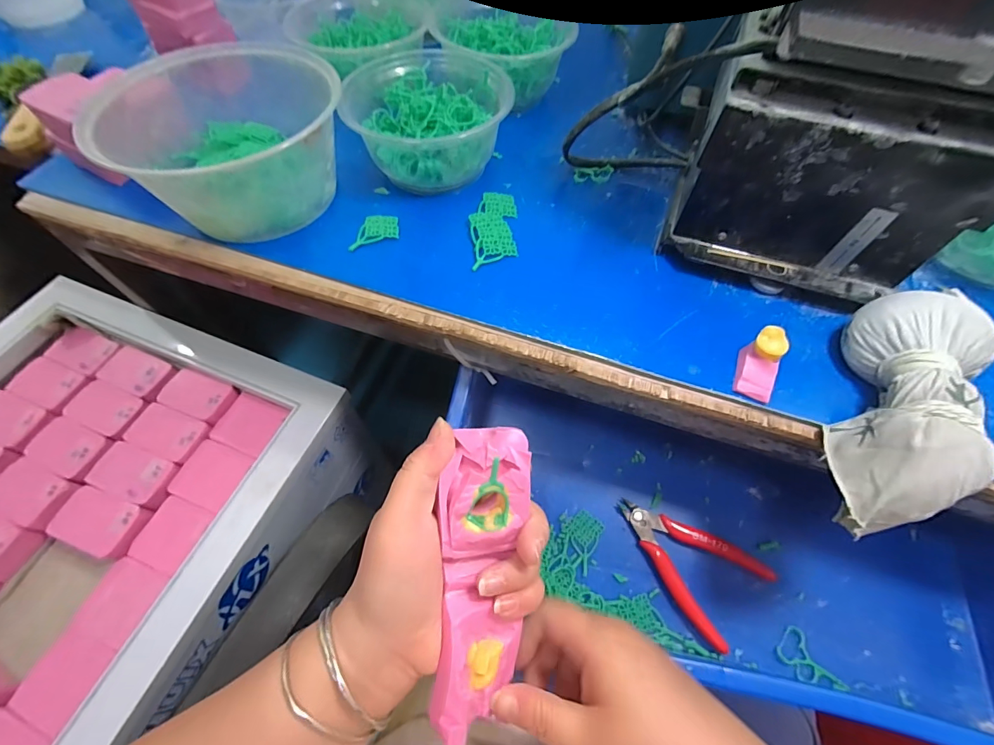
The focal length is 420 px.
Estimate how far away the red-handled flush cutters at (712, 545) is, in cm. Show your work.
Endpoints: (622, 498), (727, 653)
Real size ≈ 15.3 cm
Apparent size = √((727 − 622)² + (653 − 498)²) = 187 px
Depth = focal length × real size ÷ apparent size = 420 × 15.3 ÷ 187 = 34.4 cm
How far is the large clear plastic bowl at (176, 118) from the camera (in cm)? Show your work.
Endpoints: (72, 135), (335, 135)
Real size ≈ 20.1 cm
Apparent size = 335 − 72 = 263 px
Depth = focal length × real size ÷ apparent size = 420 × 20.1 ÷ 263 = 32.1 cm
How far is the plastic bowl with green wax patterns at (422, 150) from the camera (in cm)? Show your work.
Endpoints: (337, 106), (513, 106)
Real size ≈ 14.7 cm
Apparent size = 513 − 337 = 176 px
Depth = focal length × real size ÷ apparent size = 420 × 14.7 ÷ 176 = 35.1 cm
